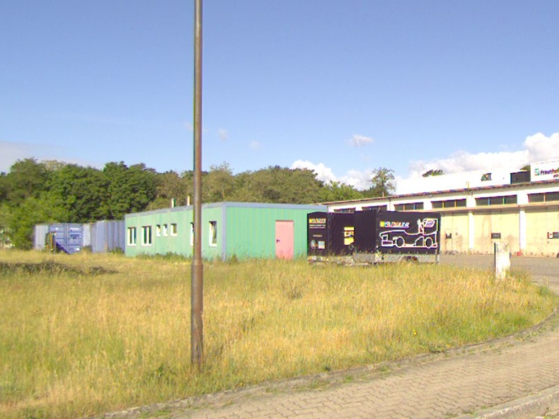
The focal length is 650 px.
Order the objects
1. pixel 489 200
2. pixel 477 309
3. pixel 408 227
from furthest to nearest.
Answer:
pixel 489 200 > pixel 408 227 > pixel 477 309

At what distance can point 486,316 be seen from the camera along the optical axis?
30.3 feet

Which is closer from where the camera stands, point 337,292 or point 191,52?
point 191,52

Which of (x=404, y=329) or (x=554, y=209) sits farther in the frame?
(x=554, y=209)

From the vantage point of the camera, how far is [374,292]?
10642mm

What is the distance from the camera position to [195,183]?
246 inches

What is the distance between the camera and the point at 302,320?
8586 millimetres

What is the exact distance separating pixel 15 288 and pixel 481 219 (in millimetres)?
47571

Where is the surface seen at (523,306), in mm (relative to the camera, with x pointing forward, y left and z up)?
(10634, -4167, -1583)

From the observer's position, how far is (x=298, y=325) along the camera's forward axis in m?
8.22

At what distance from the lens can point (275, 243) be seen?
106ft

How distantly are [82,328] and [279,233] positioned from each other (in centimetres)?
2418

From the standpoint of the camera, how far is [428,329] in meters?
8.27

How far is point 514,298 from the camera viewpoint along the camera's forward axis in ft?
37.2

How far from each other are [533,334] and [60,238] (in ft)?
159

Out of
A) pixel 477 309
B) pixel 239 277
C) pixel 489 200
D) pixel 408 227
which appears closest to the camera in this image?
pixel 477 309

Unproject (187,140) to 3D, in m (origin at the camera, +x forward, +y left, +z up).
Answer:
(6.24, 0.85, 0.62)

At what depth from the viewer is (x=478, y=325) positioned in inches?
341

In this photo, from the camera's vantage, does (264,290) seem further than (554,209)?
No

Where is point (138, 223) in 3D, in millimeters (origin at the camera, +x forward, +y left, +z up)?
(41872, 8781, -885)

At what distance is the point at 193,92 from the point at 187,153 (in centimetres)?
57

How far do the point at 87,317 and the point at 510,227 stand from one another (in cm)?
4767

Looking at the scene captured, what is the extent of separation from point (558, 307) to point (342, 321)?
5242mm
